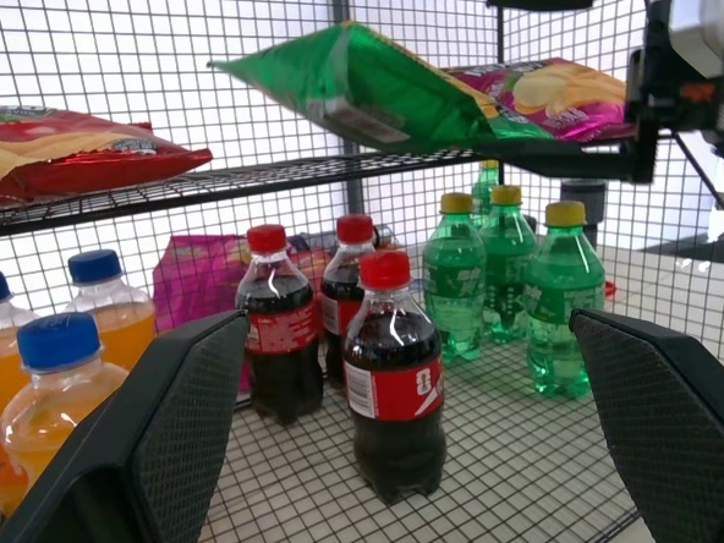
what depth is the spot at pixel x=116, y=141 at
=> Roughly 0.177 m from the viewpoint.
Need depth of the spot at pixel x=322, y=535 from the camera.
=> Maybe 0.276 m.
The spot at pixel x=559, y=530 is how far from the camera?
=> 0.265 m from the camera.
does the camera sit more than 0.095 m from the spot at pixel x=662, y=500
Reply YES or NO.
=> NO
How far away from the viewer does the spot at pixel x=558, y=365 sit?
=> 0.376 m, roughly.
How far apart, point to point, are the spot at pixel x=559, y=530 and the spot at pixel x=116, y=141?
=> roughly 0.293 m
What's the camera depth reading for the spot at pixel x=702, y=0?
=> About 0.142 m.
